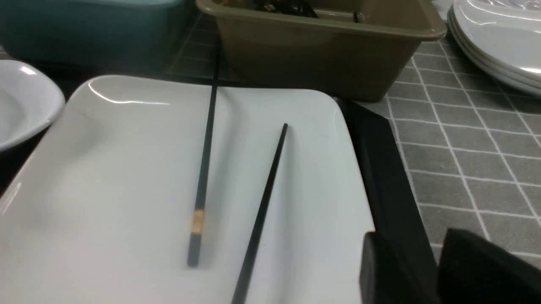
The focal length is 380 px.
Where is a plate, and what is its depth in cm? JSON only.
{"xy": [127, 169], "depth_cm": 28.8}
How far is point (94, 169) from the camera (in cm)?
28.5
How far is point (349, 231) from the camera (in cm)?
25.9
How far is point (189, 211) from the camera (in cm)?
26.5
